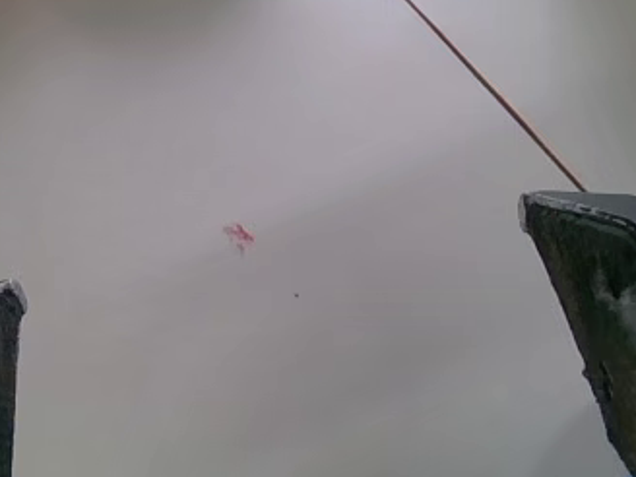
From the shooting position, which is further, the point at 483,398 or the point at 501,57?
the point at 501,57

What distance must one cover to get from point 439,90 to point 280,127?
7.5 cm

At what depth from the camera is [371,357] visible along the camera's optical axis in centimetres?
26.8

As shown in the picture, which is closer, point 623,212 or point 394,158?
point 623,212

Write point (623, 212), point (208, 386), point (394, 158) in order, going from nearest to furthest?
1. point (623, 212)
2. point (208, 386)
3. point (394, 158)

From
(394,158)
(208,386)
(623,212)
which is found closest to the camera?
(623,212)

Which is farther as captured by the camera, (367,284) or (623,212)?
(367,284)

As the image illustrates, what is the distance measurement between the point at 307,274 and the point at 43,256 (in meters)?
0.10

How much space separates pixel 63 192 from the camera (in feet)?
0.94

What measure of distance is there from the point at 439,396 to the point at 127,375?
10.5 centimetres

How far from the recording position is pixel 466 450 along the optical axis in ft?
0.85

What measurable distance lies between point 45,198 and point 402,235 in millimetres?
137

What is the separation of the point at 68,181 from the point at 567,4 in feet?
0.84

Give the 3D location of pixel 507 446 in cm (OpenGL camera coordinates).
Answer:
(6.1, -6.8, -26.4)

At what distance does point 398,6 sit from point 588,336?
298 mm

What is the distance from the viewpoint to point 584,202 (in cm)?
9.5

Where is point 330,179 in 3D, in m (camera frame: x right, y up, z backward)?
(0.004, 0.023, -0.306)

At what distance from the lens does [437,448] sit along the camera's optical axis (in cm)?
25.7

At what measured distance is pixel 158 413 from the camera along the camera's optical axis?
9.73 inches

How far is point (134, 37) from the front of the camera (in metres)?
0.34

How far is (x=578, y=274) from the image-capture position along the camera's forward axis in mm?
94

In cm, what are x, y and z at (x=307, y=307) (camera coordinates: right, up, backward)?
(-0.4, -2.4, -27.4)

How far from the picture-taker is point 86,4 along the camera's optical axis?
0.34 metres
